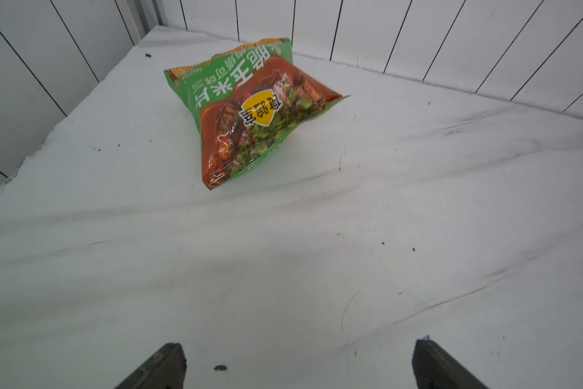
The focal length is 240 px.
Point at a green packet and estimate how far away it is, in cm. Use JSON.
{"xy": [247, 95], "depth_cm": 17.6}
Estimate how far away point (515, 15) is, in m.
0.289
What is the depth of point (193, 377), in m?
0.138
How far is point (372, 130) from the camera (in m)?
0.260
